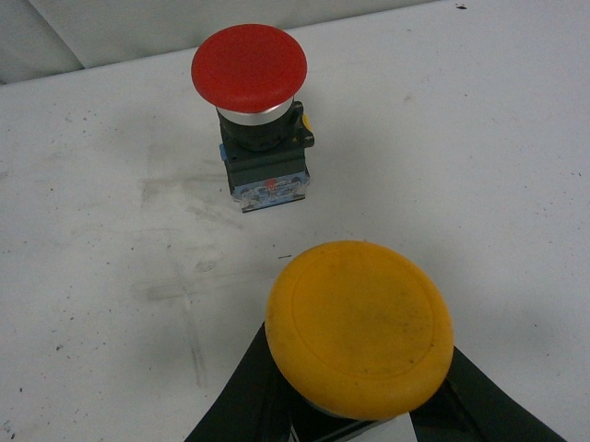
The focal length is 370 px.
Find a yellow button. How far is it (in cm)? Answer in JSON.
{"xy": [359, 327], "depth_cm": 6.7}
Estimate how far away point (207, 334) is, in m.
0.154
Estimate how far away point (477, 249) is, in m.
0.169
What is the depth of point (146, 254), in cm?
17.1
